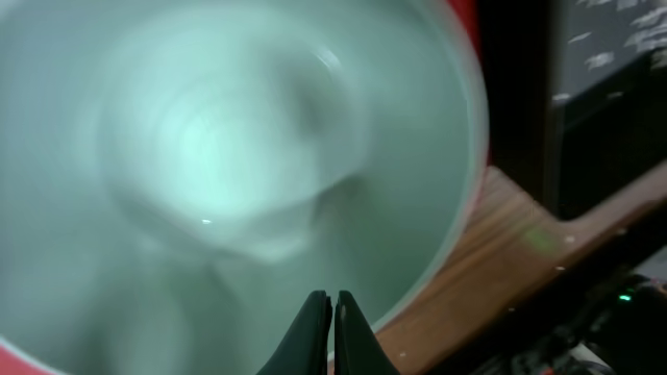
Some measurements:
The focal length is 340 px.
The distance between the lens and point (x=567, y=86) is seven inches.
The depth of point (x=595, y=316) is ten inches.
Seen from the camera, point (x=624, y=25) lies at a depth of seven inches.
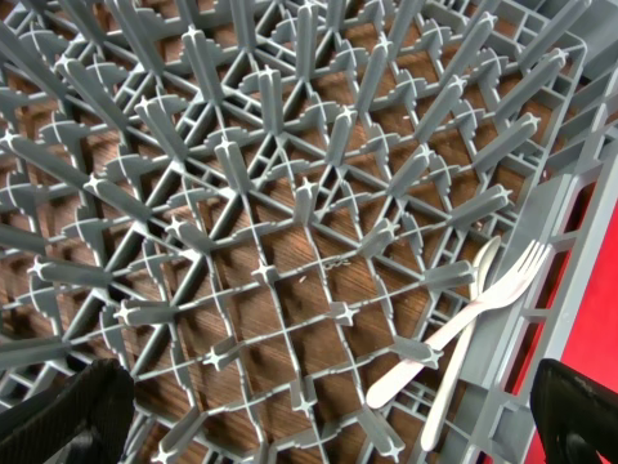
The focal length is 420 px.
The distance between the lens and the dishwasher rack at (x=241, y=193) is thirteen inches.
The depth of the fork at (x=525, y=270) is ten inches.
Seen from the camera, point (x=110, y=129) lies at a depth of thirteen inches.
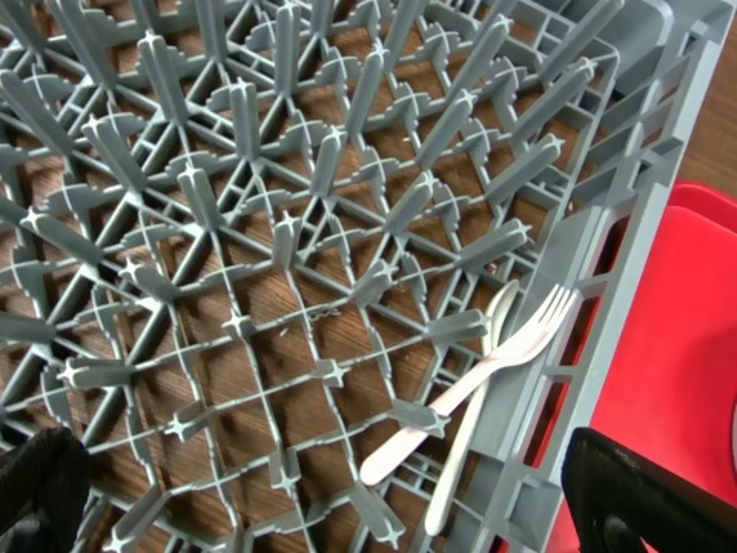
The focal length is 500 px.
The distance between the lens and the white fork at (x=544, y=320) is eleven inches.
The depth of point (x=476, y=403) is twelve inches.
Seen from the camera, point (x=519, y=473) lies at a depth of ten inches.
